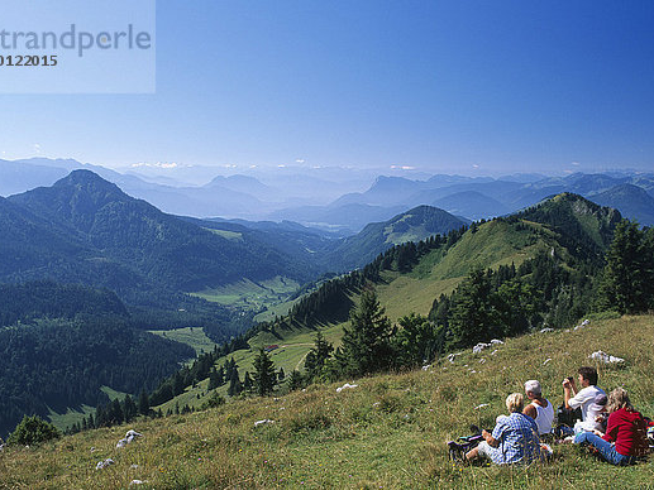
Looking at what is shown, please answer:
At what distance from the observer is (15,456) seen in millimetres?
16849

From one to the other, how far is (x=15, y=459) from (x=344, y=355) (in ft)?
101

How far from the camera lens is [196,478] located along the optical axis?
28.6ft

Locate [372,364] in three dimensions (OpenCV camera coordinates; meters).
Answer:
(4.87, 12.66, 35.00)

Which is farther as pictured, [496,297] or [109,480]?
[496,297]

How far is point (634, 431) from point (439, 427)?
4.74 meters

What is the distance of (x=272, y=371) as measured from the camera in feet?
172

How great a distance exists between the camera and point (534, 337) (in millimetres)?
22218

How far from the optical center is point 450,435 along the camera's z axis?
29.6 ft

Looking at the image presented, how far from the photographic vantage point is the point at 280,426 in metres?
12.6

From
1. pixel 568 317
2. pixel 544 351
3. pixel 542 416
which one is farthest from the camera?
pixel 568 317

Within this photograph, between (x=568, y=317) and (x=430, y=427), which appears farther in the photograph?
(x=568, y=317)

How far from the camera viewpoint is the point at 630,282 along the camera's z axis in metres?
37.3

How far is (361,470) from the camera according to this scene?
832cm

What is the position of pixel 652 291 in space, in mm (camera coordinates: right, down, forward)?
(37538, 5441, 36743)

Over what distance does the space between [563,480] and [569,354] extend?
10.1m

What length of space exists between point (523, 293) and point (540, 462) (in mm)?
58446

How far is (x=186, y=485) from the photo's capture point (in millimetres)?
8690

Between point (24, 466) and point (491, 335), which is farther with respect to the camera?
point (491, 335)

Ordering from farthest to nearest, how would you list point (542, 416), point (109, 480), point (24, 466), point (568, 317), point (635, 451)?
point (568, 317), point (24, 466), point (109, 480), point (542, 416), point (635, 451)

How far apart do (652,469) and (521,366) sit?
8557 mm

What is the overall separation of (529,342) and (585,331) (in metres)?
3.89

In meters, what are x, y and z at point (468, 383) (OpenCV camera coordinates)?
(5.80, 5.68, 13.37)
